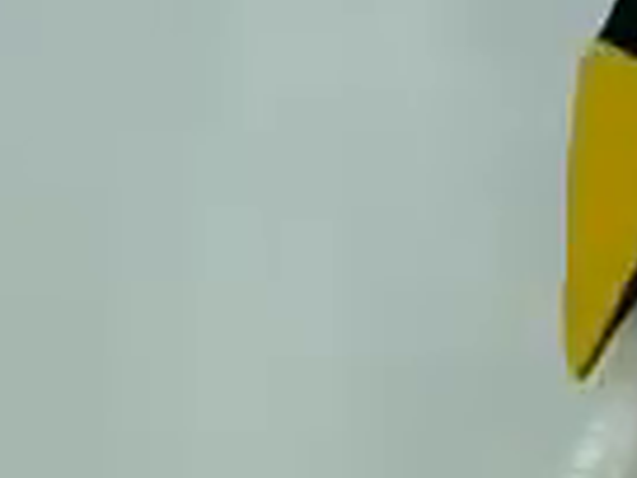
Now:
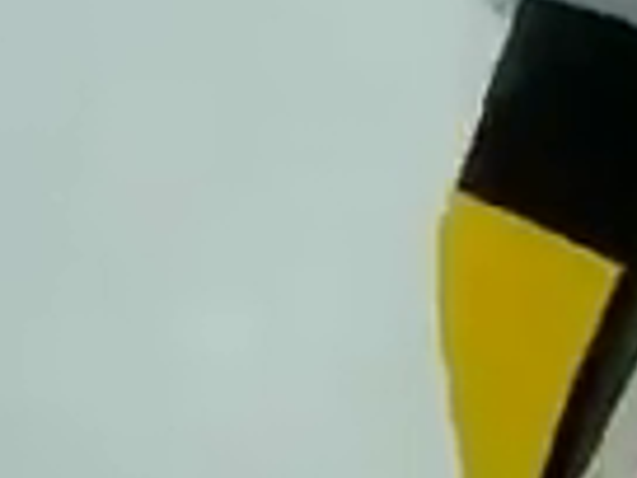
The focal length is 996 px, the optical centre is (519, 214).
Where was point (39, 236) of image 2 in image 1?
[34, 294]
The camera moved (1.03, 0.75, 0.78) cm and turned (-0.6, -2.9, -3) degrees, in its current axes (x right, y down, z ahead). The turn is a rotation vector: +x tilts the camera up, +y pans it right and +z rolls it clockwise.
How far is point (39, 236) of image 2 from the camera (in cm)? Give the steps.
Same point in image 1: (34, 294)
Lens distortion: too large to triangulate
Depth by eye ~ 27.3 cm
